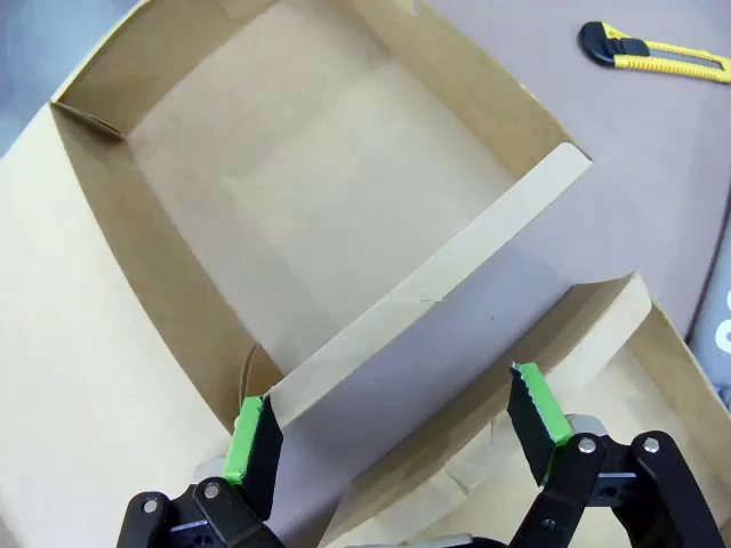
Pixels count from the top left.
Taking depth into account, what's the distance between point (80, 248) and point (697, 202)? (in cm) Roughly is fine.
The distance is about 37cm.

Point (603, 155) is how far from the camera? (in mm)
Roughly 229mm.

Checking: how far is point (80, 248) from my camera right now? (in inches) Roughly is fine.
It's 7in away.

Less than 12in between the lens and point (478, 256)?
Yes

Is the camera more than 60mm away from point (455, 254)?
Yes

